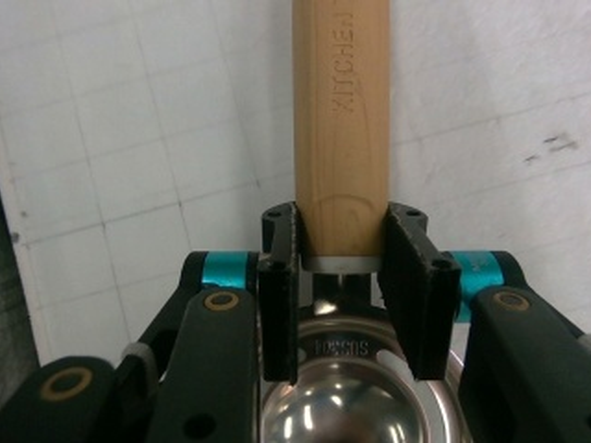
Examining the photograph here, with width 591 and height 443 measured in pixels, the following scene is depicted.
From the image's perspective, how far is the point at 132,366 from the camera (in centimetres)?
6.2

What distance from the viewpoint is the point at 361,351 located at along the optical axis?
8.4cm

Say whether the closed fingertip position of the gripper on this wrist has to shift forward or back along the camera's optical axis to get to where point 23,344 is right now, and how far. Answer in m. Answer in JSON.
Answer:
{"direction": "forward", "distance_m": 0.071}

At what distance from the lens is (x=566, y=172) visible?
11.4 centimetres

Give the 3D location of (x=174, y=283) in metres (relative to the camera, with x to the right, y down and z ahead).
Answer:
(-0.035, 0.018, 0.115)

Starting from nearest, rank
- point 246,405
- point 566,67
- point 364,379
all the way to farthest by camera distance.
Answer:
1. point 246,405
2. point 364,379
3. point 566,67

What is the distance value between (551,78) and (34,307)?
0.164 metres

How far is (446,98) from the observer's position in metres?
0.116

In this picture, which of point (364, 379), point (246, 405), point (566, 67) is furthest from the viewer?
point (566, 67)

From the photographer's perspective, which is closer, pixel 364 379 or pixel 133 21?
pixel 364 379

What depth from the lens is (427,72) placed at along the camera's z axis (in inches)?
4.59

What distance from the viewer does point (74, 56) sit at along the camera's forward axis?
119 millimetres

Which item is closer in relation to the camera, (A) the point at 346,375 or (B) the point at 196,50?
(A) the point at 346,375

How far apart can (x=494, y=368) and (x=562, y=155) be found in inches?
3.25

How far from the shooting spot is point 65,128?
11.8 centimetres

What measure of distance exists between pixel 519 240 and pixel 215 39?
0.348 feet

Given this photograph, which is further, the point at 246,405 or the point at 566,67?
the point at 566,67

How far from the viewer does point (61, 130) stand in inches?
4.66

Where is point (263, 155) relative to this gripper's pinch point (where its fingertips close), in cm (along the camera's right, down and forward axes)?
(-1.9, -2.5, 0.4)

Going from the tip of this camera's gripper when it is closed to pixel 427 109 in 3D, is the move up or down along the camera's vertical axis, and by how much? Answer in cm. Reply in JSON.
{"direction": "up", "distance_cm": 3.9}

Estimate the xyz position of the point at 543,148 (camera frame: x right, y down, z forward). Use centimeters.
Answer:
(7.2, -2.1, 11.5)

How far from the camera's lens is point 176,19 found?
119mm

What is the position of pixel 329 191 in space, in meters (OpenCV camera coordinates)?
(0.008, -0.007, 0.090)

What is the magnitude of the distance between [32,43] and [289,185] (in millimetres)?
88

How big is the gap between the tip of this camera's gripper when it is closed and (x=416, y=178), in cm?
3.1

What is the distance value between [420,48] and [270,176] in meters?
0.058

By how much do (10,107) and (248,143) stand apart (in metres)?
0.072
